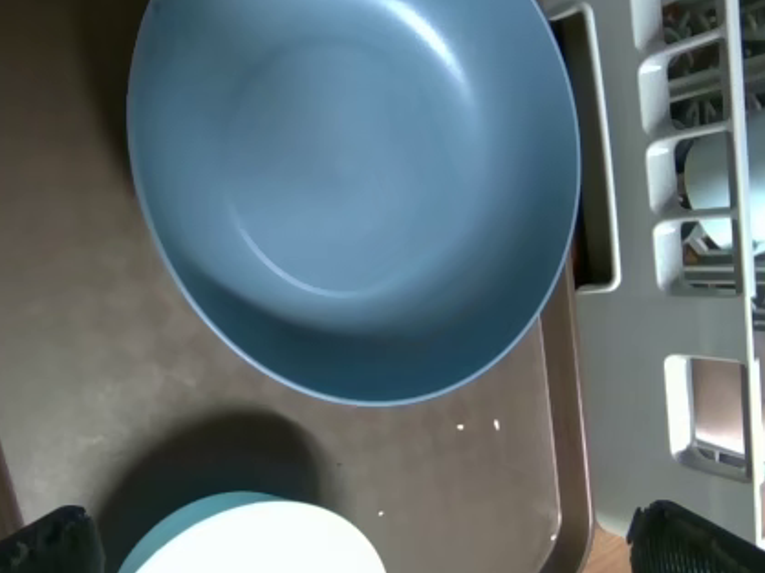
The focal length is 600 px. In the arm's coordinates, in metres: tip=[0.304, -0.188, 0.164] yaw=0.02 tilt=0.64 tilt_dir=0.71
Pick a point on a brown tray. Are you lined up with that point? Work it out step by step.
Brown tray: pixel (94, 398)
Spot straight below the gripper: (151, 381)
Offset right in the image ≈ -0.022 m
Offset up in the image ≈ -0.005 m
Image right, in the arm's axes = (cos(yaw), sin(yaw)) = (cos(0.02), sin(0.02)) = (1.000, 0.020)
Image up, in the arm's axes = (-sin(yaw), cos(yaw)) = (-0.020, 1.000)
Move = offset right * image right + offset up * image up = -0.022 * (1.000, 0.020) + (-0.005) * (-0.020, 1.000) = (-0.022, -0.005) m
New position = tip + move = (0.304, -0.188) + (-0.022, -0.005) = (0.282, -0.193) m
Length of the move = sqrt((-0.022)^2 + (-0.005)^2) = 0.023 m
Lined up (within 0.02 m)? 0.023 >= 0.02, so no
